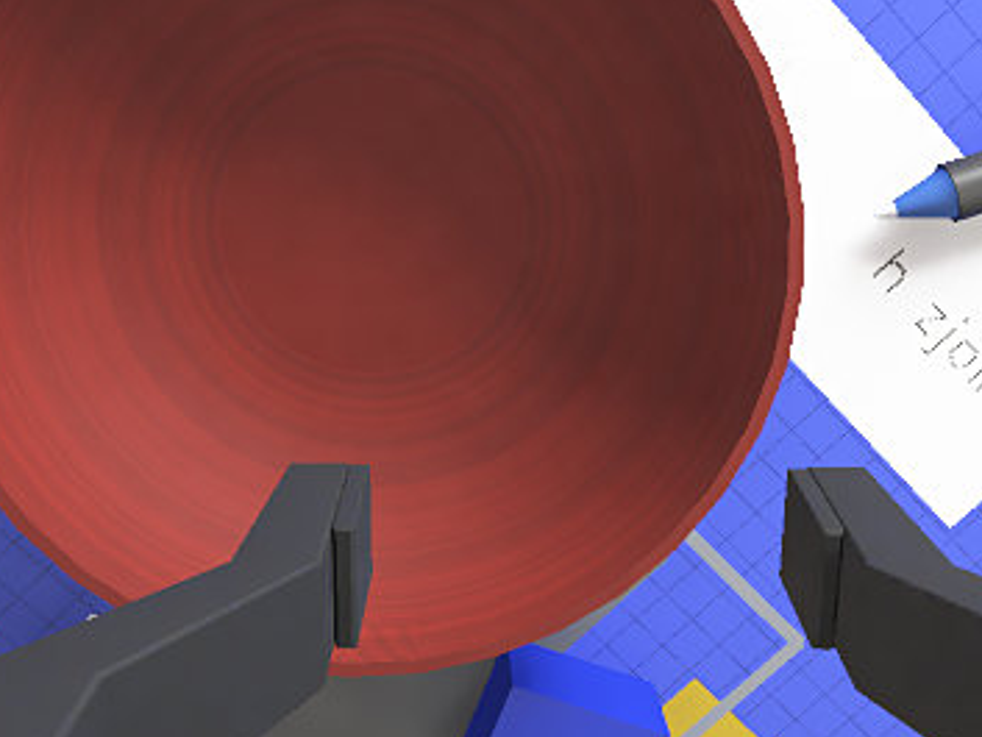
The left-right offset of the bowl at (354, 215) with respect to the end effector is 4.1 cm left.
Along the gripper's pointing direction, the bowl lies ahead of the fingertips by 14.1 cm.
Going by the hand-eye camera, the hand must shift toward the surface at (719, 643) down.
